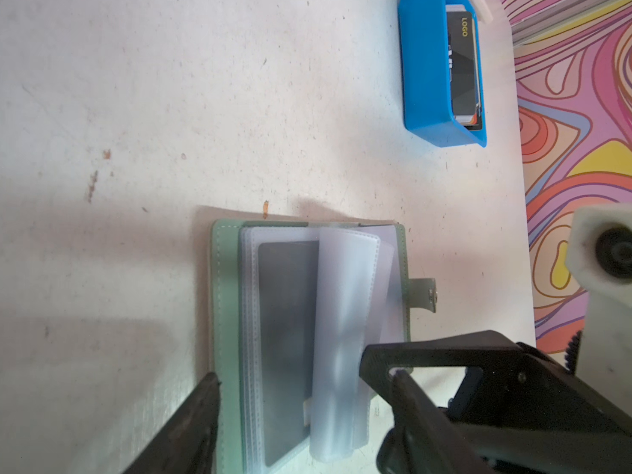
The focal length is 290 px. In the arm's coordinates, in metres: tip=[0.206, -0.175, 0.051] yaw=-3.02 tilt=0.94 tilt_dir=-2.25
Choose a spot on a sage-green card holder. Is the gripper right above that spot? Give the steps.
Sage-green card holder: at (224, 312)
Spot straight below the gripper: (246, 368)
Error right in the image ≈ -0.009 m
Error up in the image ≈ 0.021 m
Image right, in the arm's axes = (cos(yaw), sin(yaw)) = (cos(-3.02), sin(-3.02)) = (-0.993, -0.121)
Image up, in the arm's axes = (-sin(yaw), cos(yaw)) = (0.121, -0.993)
Move = error right * image right + error up * image up = -0.009 * (-0.993, -0.121) + 0.021 * (0.121, -0.993) = (0.011, -0.020) m
Target = tip + move = (0.206, -0.175) + (0.011, -0.020) = (0.217, -0.195) m
Length of the move = sqrt(0.011^2 + (-0.020)^2) = 0.023 m
Lined up (within 0.02 m)? 0.023 >= 0.02, so no
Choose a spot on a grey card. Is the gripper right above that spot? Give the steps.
Grey card: at (283, 329)
Spot straight below the gripper: (246, 368)
Error right in the image ≈ 0.019 m
Error up in the image ≈ 0.012 m
Image right, in the arm's axes = (cos(yaw), sin(yaw)) = (cos(-3.02), sin(-3.02)) = (-0.993, -0.121)
Image up, in the arm's axes = (-sin(yaw), cos(yaw)) = (0.121, -0.993)
Move = error right * image right + error up * image up = 0.019 * (-0.993, -0.121) + 0.012 * (0.121, -0.993) = (-0.017, -0.014) m
Target = tip + move = (0.206, -0.175) + (-0.017, -0.014) = (0.189, -0.189) m
Length of the move = sqrt((-0.017)^2 + (-0.014)^2) = 0.022 m
Lined up (within 0.02 m)? 0.022 >= 0.02, so no
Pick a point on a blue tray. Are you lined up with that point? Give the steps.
Blue tray: at (422, 63)
Spot straight below the gripper: (246, 368)
Error right in the image ≈ 0.147 m
Error up in the image ≈ 0.191 m
Image right, in the arm's axes = (cos(yaw), sin(yaw)) = (cos(-3.02), sin(-3.02)) = (-0.993, -0.121)
Image up, in the arm's axes = (-sin(yaw), cos(yaw)) = (0.121, -0.993)
Move = error right * image right + error up * image up = 0.147 * (-0.993, -0.121) + 0.191 * (0.121, -0.993) = (-0.123, -0.207) m
Target = tip + move = (0.206, -0.175) + (-0.123, -0.207) = (0.083, -0.382) m
Length of the move = sqrt((-0.123)^2 + (-0.207)^2) = 0.241 m
Lined up (within 0.02 m)? 0.241 >= 0.02, so no
